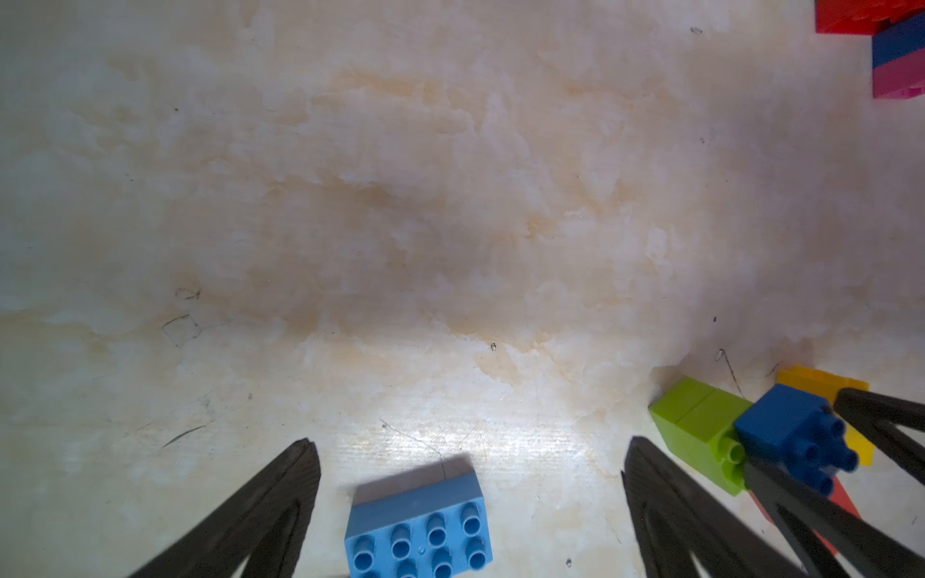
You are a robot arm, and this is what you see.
1. What lateral and vertical jog brings the TCP onto the line toward the blue lego brick at (416, 534)?
0.023 m left, then 0.077 m down
2. From the fingertips, how far forward (along the gripper axis) is the blue lego brick at (416, 534)?
0.020 m
